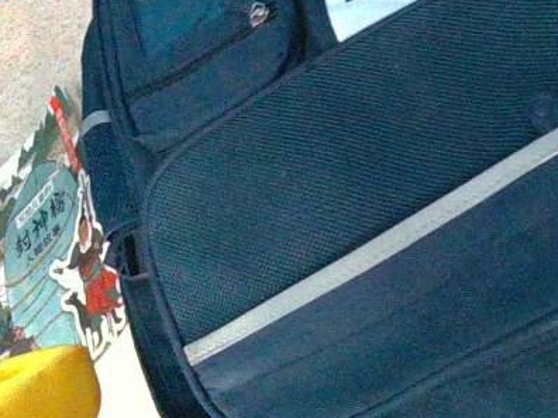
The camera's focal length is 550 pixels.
<question>For alignment with the bag near (x=436, y=142), would you move the gripper left or right?</question>
<answer>The lateral correction needed for the bag near (x=436, y=142) is to the right.</answer>
<question>how far in front of the tool tip is the bag near (x=436, y=142), along the approach</question>
<answer>The fingertips would draw even with the bag near (x=436, y=142) after a forward move of 6.0 in.</answer>
